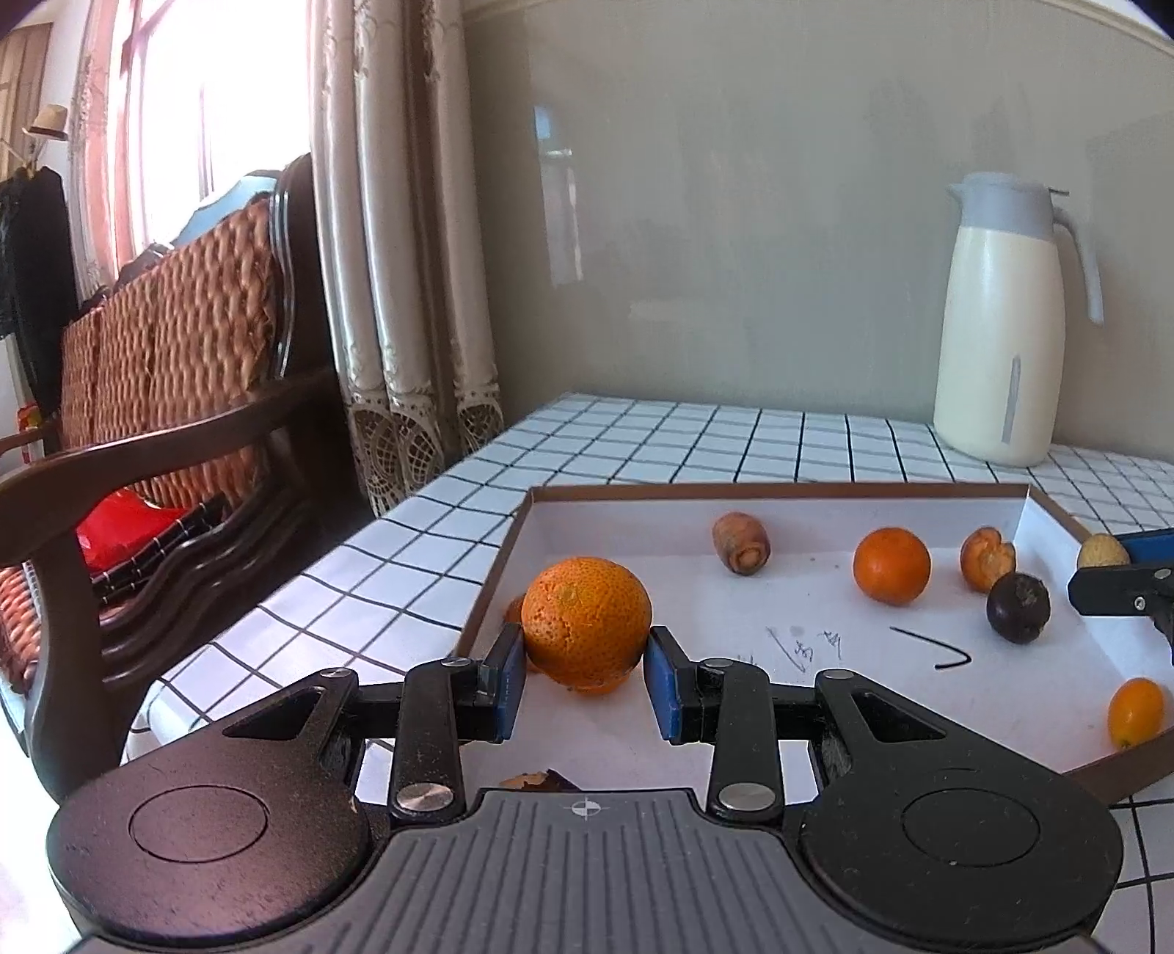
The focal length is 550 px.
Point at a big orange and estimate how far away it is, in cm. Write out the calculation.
Pixel: (588, 633)
Endpoints: (555, 681), (614, 562)
Size in pixels = sqrt((614 - 555)^2 + (681 - 562)^2) = 133 px
Physical size: about 3.7 cm
Distance from the camera = focal length * physical size / size in pixels = 550 * 3.7 / 133 = 15.3 cm
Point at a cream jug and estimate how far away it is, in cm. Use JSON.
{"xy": [1002, 323], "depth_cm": 35.8}
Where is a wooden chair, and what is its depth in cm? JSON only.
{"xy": [169, 412], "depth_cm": 78.5}
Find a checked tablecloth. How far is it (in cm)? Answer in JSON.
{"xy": [661, 448], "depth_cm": 48.5}
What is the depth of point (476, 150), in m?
0.60
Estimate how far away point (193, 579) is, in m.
0.55
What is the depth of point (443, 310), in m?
0.61
